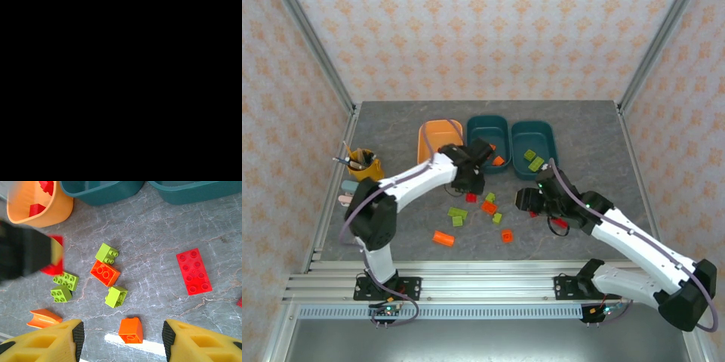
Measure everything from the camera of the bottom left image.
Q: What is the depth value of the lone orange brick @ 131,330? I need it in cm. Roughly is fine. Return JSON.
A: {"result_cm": 23}
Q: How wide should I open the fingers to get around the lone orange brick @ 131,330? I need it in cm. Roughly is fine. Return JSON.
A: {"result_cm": 4}
